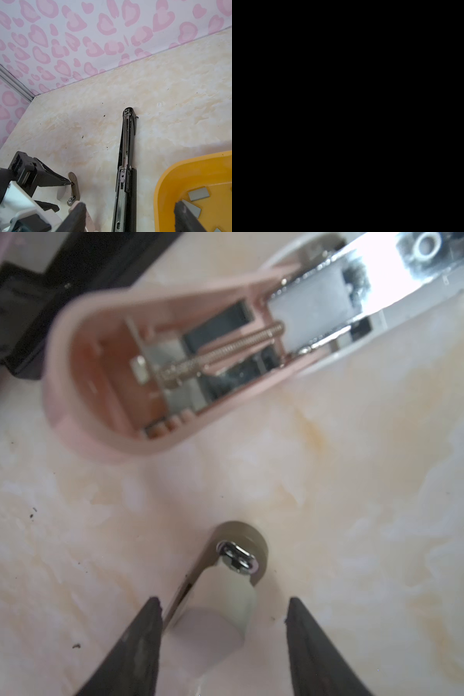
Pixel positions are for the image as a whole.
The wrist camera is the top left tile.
How far do I shift left or right to line up with the long black stapler at x=125, y=175 in centimetres? Count left as positive.
0.2
whats the distance to the screw at x=75, y=187 from the gripper fingers
Answer in centimetres.
27.0
